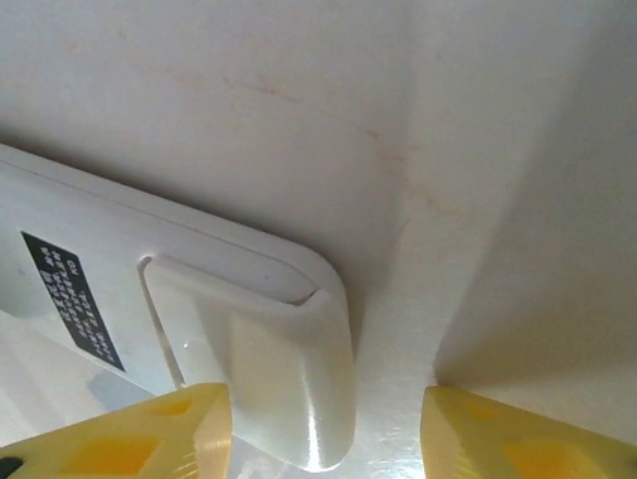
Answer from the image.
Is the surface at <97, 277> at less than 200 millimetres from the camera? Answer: Yes.
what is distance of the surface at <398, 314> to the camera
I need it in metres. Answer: It's 0.09 metres away.
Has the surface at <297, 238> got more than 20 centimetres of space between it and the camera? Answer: No.
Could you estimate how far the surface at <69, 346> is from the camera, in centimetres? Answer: Maybe 13 centimetres.
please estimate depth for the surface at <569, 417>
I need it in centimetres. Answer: Maybe 8 centimetres.
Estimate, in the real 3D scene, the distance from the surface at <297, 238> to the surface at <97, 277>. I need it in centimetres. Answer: That's roughly 4 centimetres.
